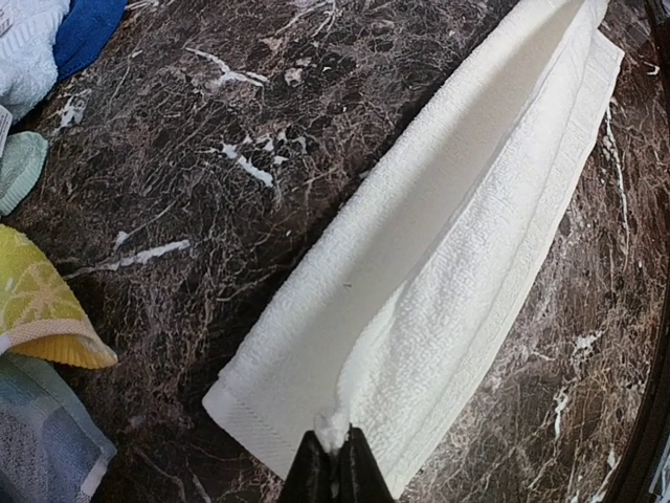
> With the spot at pixel (351,460) as zero, what's the depth of the spot at pixel (574,345)? No need to be exact.
11 cm.
> With the spot at pixel (154,443) as zero, what's the depth of the spot at pixel (170,46)? No need to be exact.
6 cm.
> With the spot at pixel (158,343) as zero, what's the depth of the spot at pixel (392,147)? No need to be exact.
4 cm.
> is the spot at pixel (148,378) closer than 7 cm to the camera
Nope.
> Judging from the image, how far is the spot at pixel (148,378) from the spot at pixel (170,46)? No need to be exact.
22 cm.
